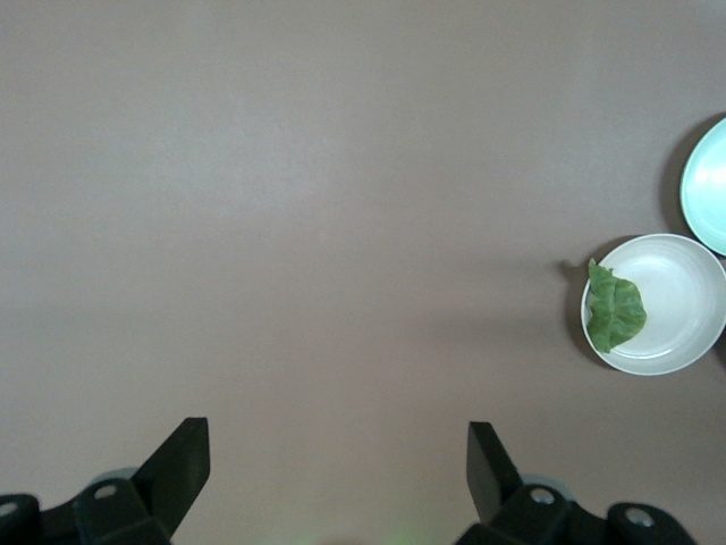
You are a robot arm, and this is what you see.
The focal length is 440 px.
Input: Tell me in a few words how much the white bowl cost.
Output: Can't tell from the photo.
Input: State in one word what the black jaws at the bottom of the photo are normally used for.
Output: Gripping
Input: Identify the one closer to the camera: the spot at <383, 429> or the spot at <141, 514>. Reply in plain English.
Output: In the comparison between the spot at <383, 429> and the spot at <141, 514>, the closer to the camera is the spot at <141, 514>.
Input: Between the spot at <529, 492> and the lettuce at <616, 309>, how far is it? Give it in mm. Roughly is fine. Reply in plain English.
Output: A string stretched from the lettuce at <616, 309> to the spot at <529, 492> would measure 586 mm.
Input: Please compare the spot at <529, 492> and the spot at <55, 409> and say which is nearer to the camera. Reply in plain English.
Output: In the comparison between the spot at <529, 492> and the spot at <55, 409>, the closer to the camera is the spot at <529, 492>.
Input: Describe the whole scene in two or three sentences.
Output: A plain, greyish-beige surface fills most of the view. At the right are a white bowl with a green leaf in it and a pale turquoise dish that is partly cut off. Two black gripper fingers reach in from the bottom edge.
